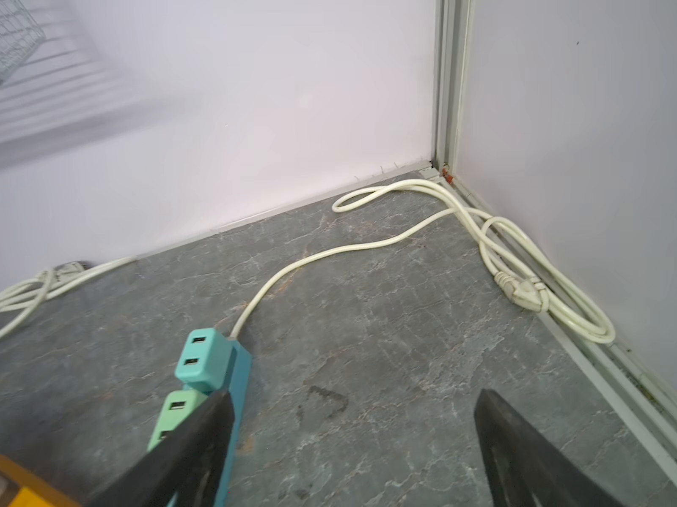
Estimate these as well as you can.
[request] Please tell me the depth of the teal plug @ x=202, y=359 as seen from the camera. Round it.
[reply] About 0.25 m
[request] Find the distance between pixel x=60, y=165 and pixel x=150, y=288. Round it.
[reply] About 0.19 m
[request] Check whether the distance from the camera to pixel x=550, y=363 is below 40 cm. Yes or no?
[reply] Yes
